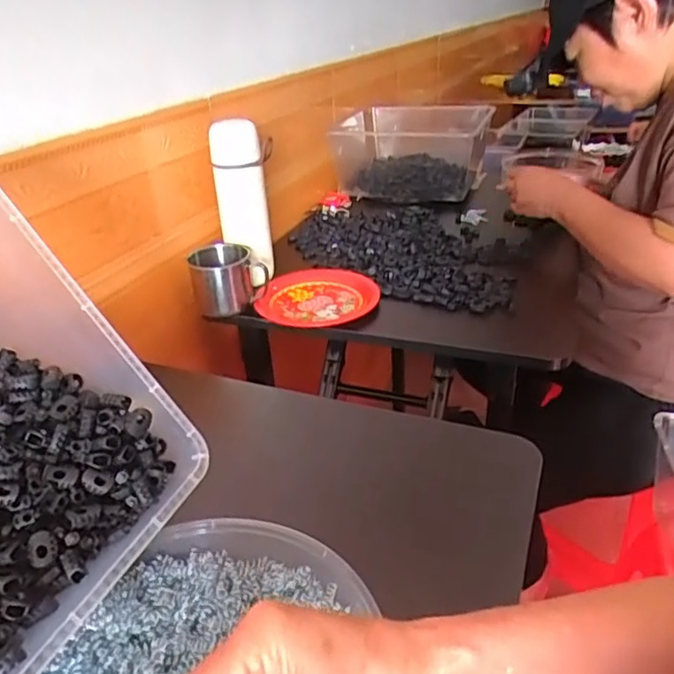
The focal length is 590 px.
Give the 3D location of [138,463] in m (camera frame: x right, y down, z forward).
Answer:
(-0.146, 0.093, 0.434)

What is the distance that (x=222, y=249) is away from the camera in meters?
0.819

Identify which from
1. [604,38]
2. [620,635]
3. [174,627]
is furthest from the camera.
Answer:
[604,38]

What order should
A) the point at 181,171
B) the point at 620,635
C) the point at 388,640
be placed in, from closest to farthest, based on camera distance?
the point at 388,640 < the point at 620,635 < the point at 181,171

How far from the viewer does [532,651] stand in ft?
0.952

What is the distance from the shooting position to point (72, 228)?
666 mm

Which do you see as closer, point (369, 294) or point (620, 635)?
point (620, 635)

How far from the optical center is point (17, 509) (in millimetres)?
390

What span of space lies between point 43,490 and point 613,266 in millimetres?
794

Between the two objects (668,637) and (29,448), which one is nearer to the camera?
(668,637)

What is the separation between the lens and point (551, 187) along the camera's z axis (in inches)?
35.49

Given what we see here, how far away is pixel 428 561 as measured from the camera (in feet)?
1.938

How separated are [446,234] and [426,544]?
0.568 metres

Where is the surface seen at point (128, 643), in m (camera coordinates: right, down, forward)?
(-0.131, 0.193, 0.373)

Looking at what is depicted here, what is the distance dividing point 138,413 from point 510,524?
35.2 centimetres

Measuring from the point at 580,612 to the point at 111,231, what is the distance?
0.632 meters

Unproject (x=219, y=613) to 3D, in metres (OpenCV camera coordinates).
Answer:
(-0.078, 0.184, 0.394)

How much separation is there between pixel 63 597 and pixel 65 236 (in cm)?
42.3

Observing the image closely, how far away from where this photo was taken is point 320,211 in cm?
114.6

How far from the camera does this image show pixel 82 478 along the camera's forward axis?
41.2 cm

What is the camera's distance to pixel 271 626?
26.3 centimetres

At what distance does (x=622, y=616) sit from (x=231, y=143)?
69.2cm

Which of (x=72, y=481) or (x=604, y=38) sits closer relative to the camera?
(x=72, y=481)
